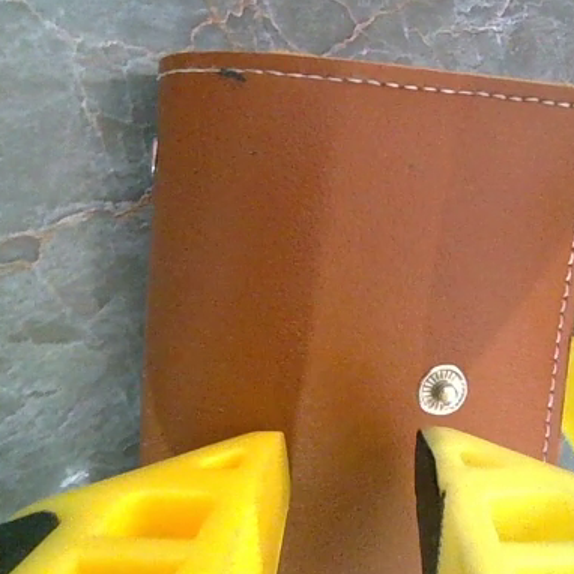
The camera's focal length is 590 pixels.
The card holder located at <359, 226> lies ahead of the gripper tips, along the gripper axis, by 1.5 cm.
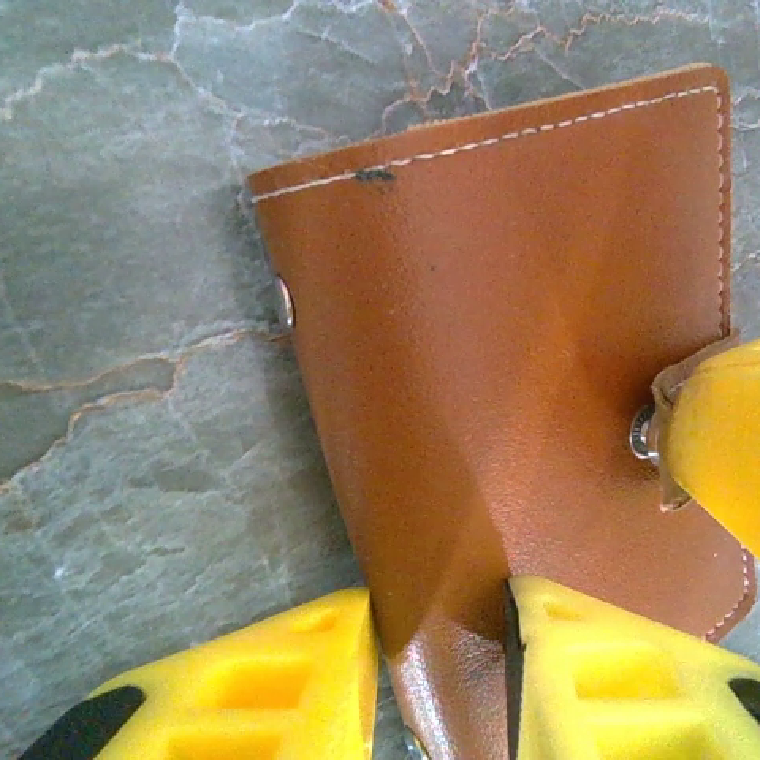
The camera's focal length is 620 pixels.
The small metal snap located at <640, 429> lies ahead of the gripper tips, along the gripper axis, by 1.9 cm.
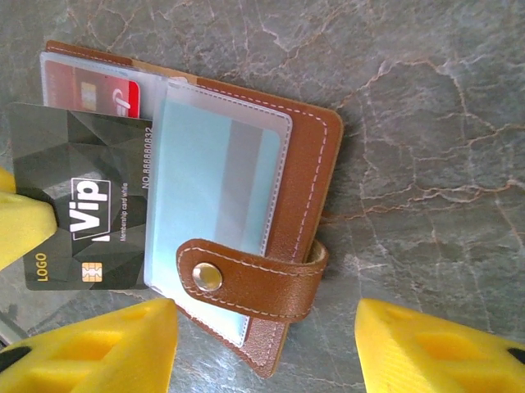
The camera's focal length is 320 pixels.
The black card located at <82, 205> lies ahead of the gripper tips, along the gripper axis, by 5.0 cm.
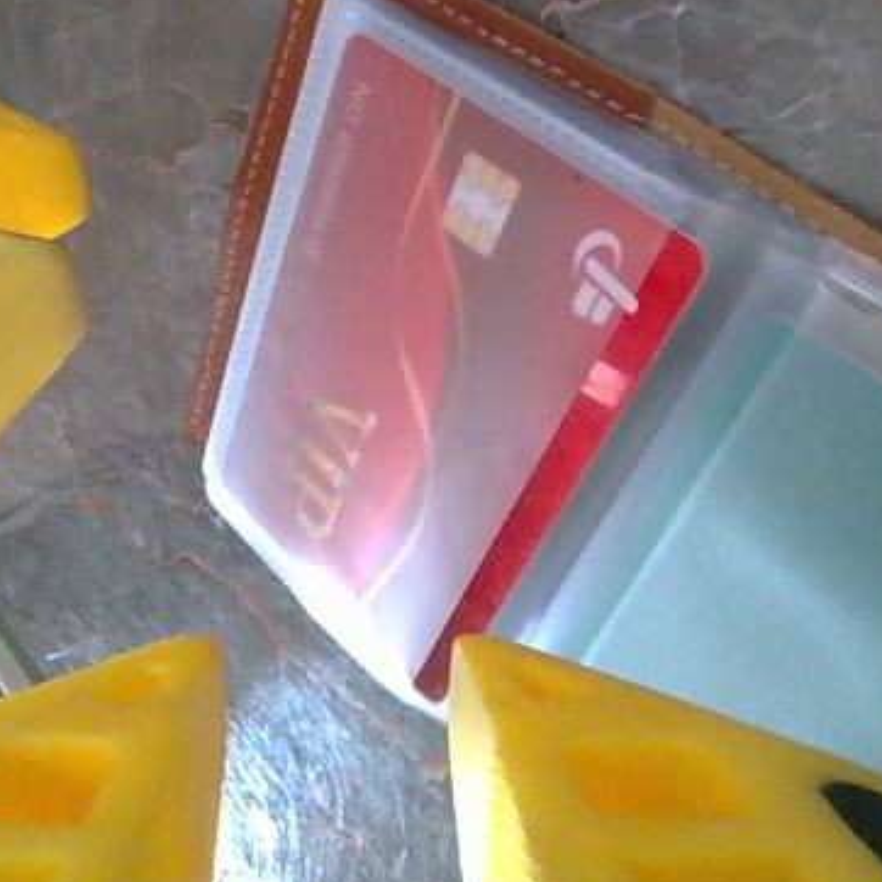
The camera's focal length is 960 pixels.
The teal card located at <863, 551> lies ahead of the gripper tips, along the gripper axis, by 0.6 cm.
